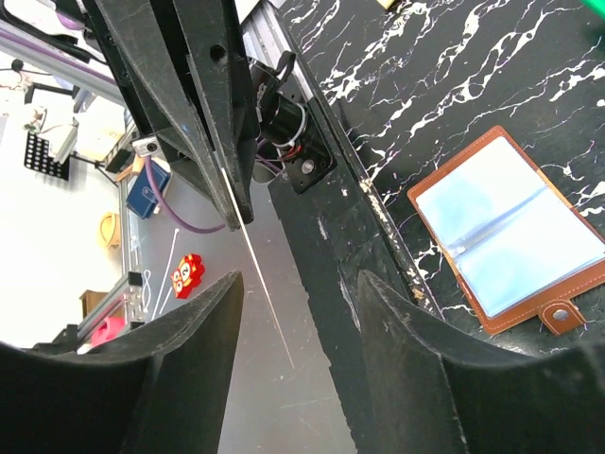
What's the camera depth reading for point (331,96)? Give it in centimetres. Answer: 49.9 centimetres.
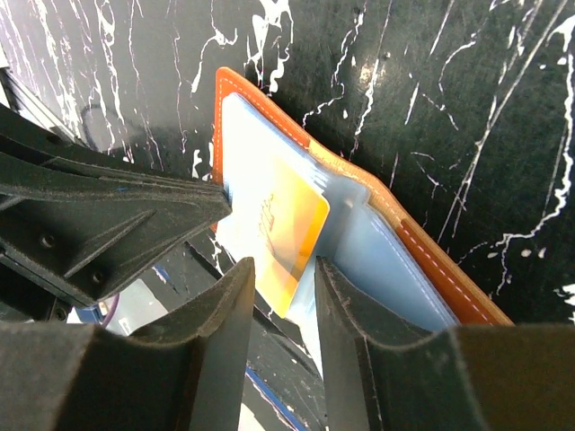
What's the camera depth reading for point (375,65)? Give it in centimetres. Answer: 10.7 centimetres.
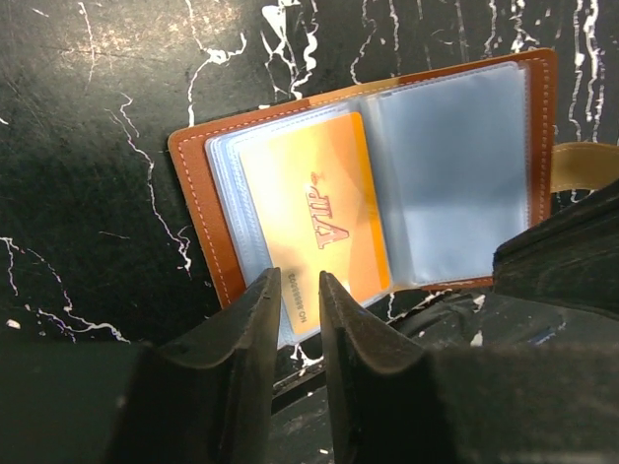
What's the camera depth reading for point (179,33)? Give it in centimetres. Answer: 13.3 centimetres.
